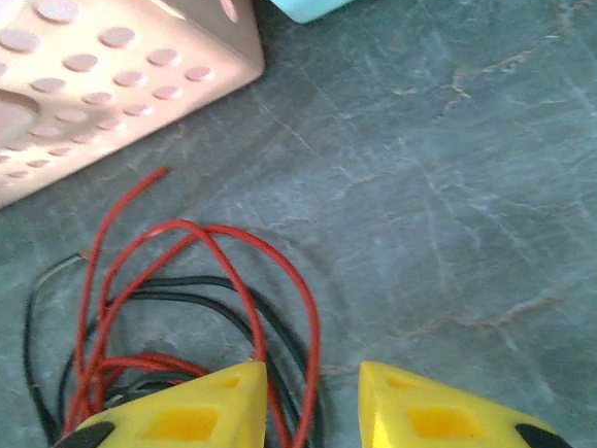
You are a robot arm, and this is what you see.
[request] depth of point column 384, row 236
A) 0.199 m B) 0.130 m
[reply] B) 0.130 m
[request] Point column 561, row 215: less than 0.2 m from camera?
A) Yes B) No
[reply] A) Yes
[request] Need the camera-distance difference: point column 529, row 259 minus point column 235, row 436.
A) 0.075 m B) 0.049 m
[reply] B) 0.049 m
